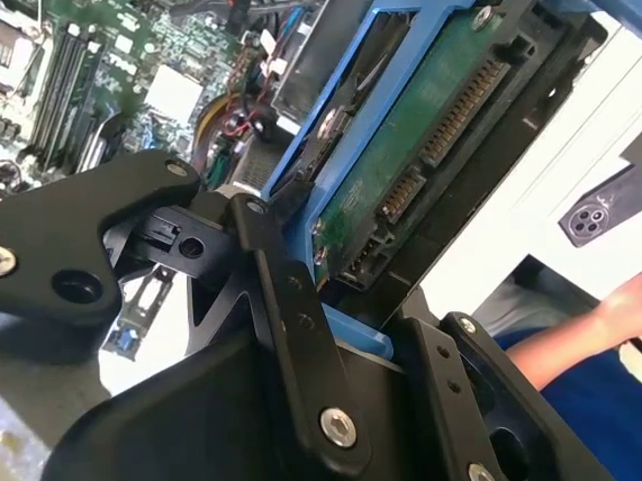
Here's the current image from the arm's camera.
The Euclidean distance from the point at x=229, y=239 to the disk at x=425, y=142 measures 5.2 centimeters.
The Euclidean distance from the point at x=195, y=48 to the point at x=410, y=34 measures 34.7 centimeters.
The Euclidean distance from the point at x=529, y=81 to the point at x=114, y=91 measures 43.9 centimeters.
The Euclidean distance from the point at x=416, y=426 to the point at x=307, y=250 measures 5.8 centimeters.
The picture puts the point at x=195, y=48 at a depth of 42.1 centimeters.
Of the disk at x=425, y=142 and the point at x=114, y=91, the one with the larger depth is the point at x=114, y=91.
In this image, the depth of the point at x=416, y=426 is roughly 8.7 centimeters.
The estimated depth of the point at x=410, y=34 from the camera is 13.3 centimeters.
